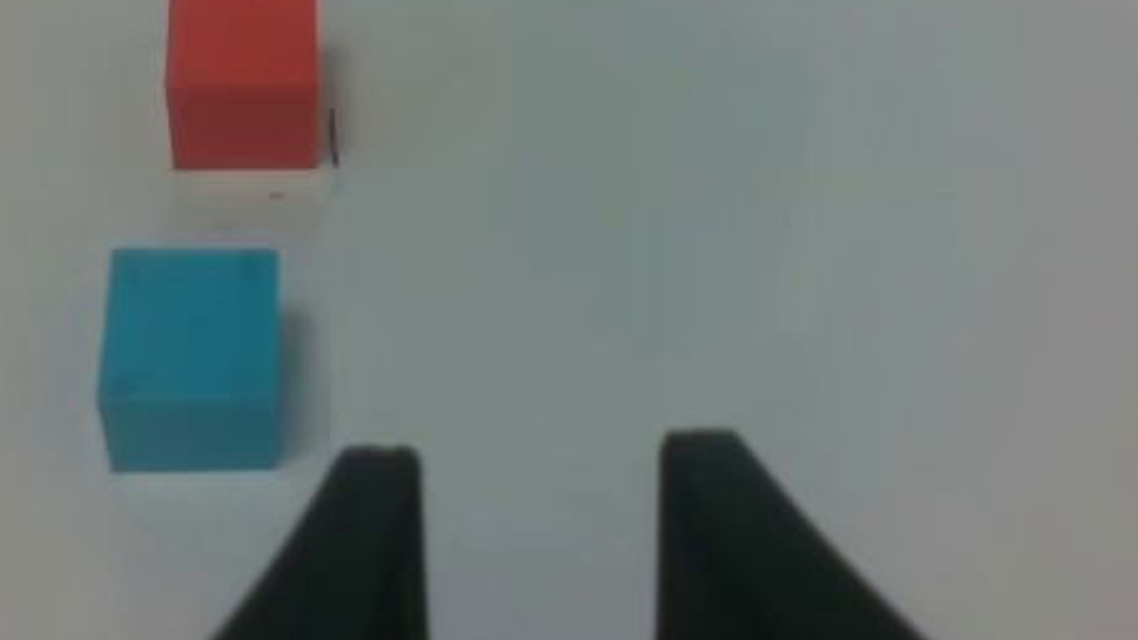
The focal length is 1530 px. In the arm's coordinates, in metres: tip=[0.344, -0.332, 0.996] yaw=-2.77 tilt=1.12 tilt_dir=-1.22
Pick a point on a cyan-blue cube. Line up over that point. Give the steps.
Cyan-blue cube: at (187, 381)
Where the gripper would land: below the image
Gap right in the image: about -0.052 m
Gap up in the image: about 0.135 m
Image right, in the arm's axes = (cos(yaw), sin(yaw)) = (cos(-2.77), sin(-2.77)) = (-0.932, -0.363)
Image up, in the arm's axes = (-sin(yaw), cos(yaw)) = (0.363, -0.932)
Move = gap right * image right + gap up * image up = -0.052 * (-0.932, -0.363) + 0.135 * (0.363, -0.932) = (0.097, -0.107) m
New position = tip + move = (0.344, -0.332) + (0.097, -0.107) = (0.441, -0.439) m
Length of the move = sqrt(0.097^2 + (-0.107)^2) = 0.144 m
Lined up to begin with (within 0.02 m)? 0.144 >= 0.02, so no
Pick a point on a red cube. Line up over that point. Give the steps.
Red cube: at (245, 28)
Where the gripper would land: below the image
Gap right in the image: about -0.047 m
Gap up in the image: about 0.241 m
Image right, in the arm's axes = (cos(yaw), sin(yaw)) = (cos(-2.77), sin(-2.77)) = (-0.932, -0.363)
Image up, in the arm's axes = (-sin(yaw), cos(yaw)) = (0.363, -0.932)
Move = gap right * image right + gap up * image up = -0.047 * (-0.932, -0.363) + 0.241 * (0.363, -0.932) = (0.131, -0.208) m
New position = tip + move = (0.344, -0.332) + (0.131, -0.208) = (0.475, -0.540) m
Length of the move = sqrt(0.131^2 + (-0.208)^2) = 0.246 m
Lined up to begin with (within 0.02 m)? 0.246 >= 0.02, so no
